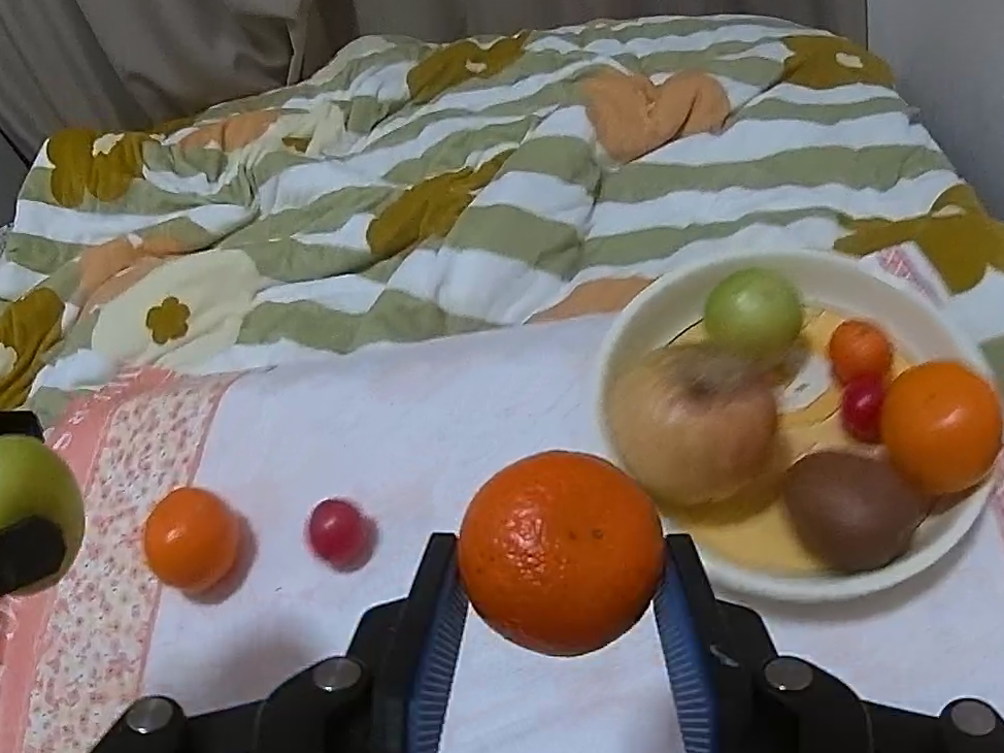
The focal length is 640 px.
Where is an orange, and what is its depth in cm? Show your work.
Position in the image: (562, 537)
Edge pixels: (475, 494), (645, 607)
Span in pixels = √((645 - 475)² + (607 - 494)²) = 204 px
True span ≈ 3.5 cm
Distance from the camera = focal length × true span / span in pixels = 640 × 3.5 / 204 = 11.0 cm
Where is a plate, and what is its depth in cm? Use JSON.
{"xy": [848, 286], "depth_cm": 32.7}
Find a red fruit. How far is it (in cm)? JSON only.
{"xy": [338, 532], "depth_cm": 28.9}
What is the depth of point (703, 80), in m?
0.824
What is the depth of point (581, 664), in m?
0.255
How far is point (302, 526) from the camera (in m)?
0.320
